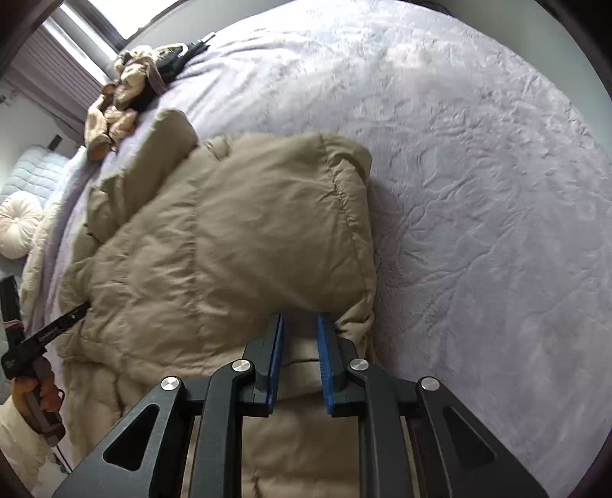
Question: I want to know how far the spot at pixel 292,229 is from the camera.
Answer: 126 millimeters.

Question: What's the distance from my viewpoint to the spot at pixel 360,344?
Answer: 111 millimeters.

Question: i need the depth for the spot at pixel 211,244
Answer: 137 millimeters.

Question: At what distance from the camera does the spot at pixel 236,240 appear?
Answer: 131 millimeters.

